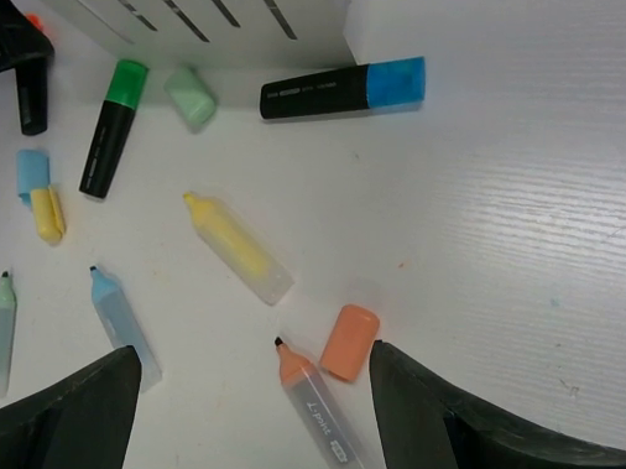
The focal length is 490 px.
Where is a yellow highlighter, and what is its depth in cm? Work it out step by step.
Pixel: (214, 220)
Edges: (220, 258), (249, 231)
Apparent size = sqrt((249 - 220)^2 + (258 - 231)^2) = 40 px
Physical size: about 2.7 cm
Distance = focal length * physical size / apparent size = 490 * 2.7 / 40 = 33.1 cm
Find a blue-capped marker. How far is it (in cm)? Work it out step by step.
Pixel: (387, 83)
Edges: (260, 103), (424, 79)
Apparent size = sqrt((424 - 260)^2 + (103 - 79)^2) = 166 px
Physical size: about 10.4 cm
Distance = focal length * physical size / apparent size = 490 * 10.4 / 166 = 30.7 cm
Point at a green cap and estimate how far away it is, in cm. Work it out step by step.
Pixel: (126, 84)
Edges: (120, 104), (134, 62)
Apparent size = sqrt((134 - 120)^2 + (104 - 62)^2) = 44 px
Physical size: about 3.4 cm
Distance = focal length * physical size / apparent size = 490 * 3.4 / 44 = 37.9 cm
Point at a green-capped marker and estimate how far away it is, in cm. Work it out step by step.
Pixel: (118, 109)
Edges: (90, 195), (134, 62)
Apparent size = sqrt((134 - 90)^2 + (195 - 62)^2) = 140 px
Physical size: about 10.5 cm
Distance = focal length * physical size / apparent size = 490 * 10.5 / 140 = 36.8 cm
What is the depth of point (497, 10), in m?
0.280
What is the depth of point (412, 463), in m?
0.107
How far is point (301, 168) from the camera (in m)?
0.319
